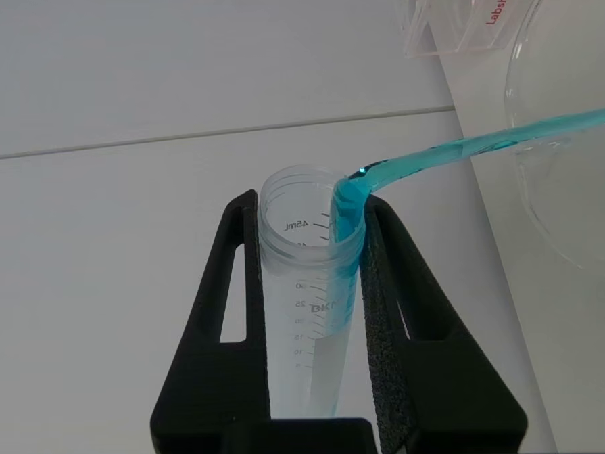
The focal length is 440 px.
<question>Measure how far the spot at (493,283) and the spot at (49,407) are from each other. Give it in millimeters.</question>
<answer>388 millimetres</answer>
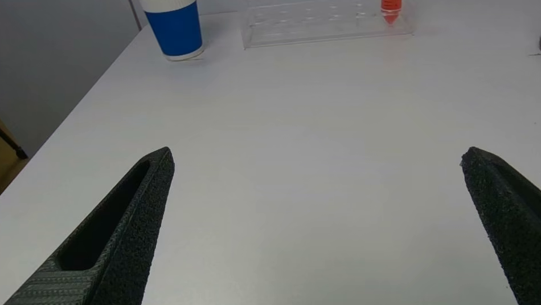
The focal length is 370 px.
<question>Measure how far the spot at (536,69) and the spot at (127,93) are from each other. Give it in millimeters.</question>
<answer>490 millimetres</answer>
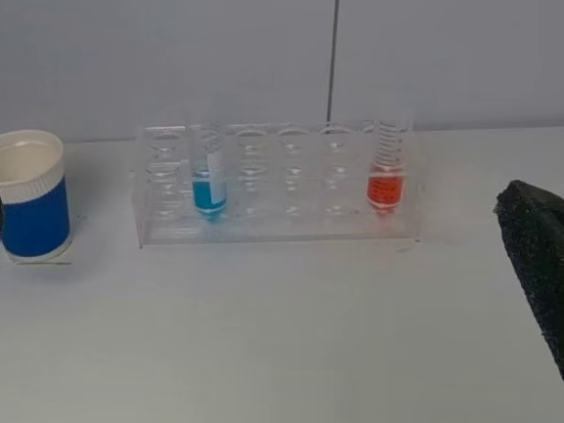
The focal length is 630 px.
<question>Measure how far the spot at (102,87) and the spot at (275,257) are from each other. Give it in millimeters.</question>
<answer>271 millimetres</answer>
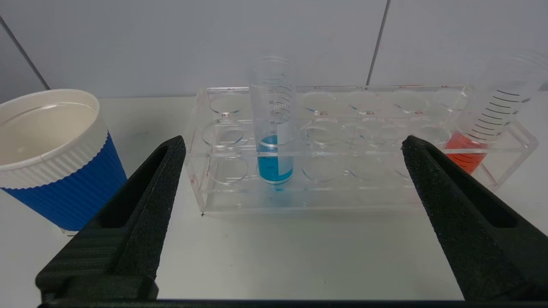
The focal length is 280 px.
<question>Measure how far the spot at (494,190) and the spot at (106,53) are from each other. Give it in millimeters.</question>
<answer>440 millimetres</answer>
